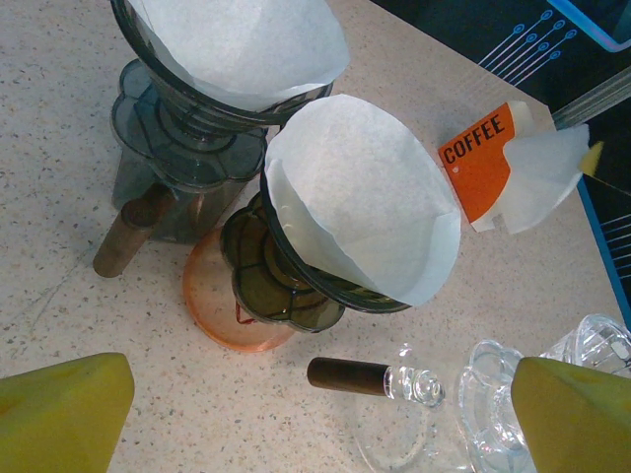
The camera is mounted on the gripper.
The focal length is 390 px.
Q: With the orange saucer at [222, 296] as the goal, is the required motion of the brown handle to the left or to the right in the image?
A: left
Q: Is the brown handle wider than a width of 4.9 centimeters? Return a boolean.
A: false
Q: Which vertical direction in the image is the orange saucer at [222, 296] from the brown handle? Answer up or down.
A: up
